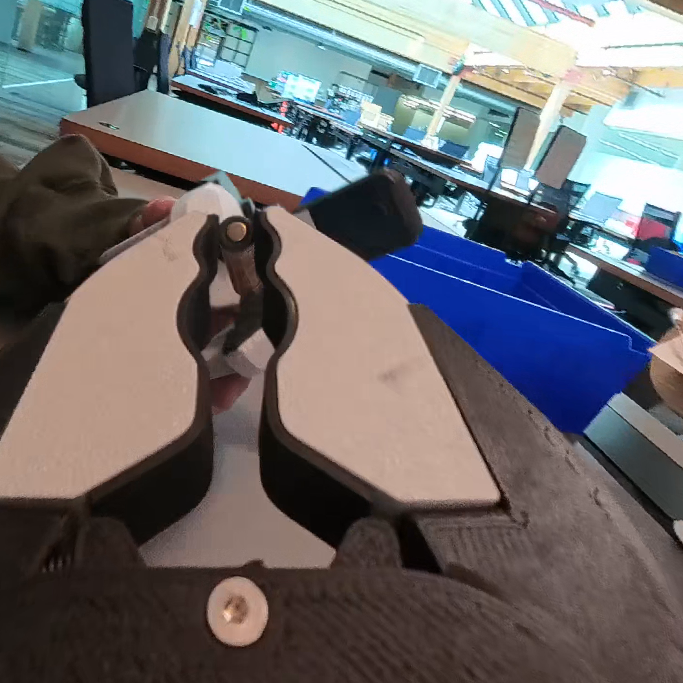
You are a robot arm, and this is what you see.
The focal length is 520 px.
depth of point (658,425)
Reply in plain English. The camera's distance to point (658,425) comes out to 0.656 m.
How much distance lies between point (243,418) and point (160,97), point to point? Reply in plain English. The distance of point (243,418) from point (160,97) is about 1.512 m.
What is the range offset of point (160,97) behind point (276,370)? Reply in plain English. Point (160,97) sits deeper in the scene than point (276,370), by 1.394 m.
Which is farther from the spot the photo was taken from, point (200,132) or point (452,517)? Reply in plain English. Given point (200,132) and point (452,517), the farther one from the lens is point (200,132).
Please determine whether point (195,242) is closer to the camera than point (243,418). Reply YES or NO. YES
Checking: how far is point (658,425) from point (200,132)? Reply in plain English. Measured point to point, point (658,425) and point (200,132) are 0.943 m apart.
